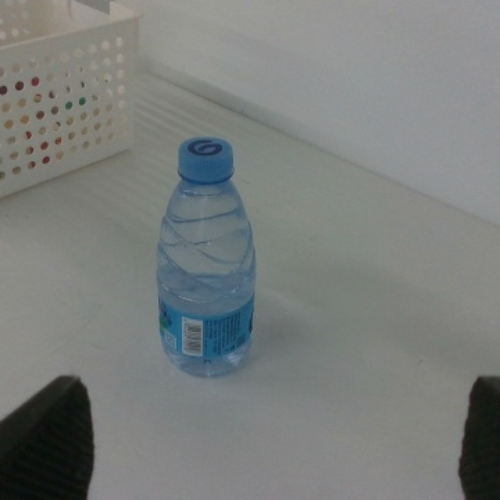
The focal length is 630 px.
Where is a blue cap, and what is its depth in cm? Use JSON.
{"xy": [203, 152], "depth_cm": 35.0}
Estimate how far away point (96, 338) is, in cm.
45.5
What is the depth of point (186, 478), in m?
0.367
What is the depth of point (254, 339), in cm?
46.3
